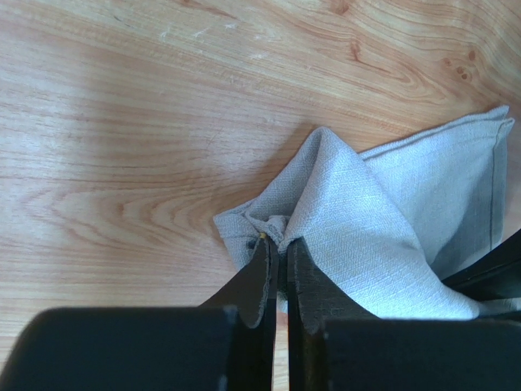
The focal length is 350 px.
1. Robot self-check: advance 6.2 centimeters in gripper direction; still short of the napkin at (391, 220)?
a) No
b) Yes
a)
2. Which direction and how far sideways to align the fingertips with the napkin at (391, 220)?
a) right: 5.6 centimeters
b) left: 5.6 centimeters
a)
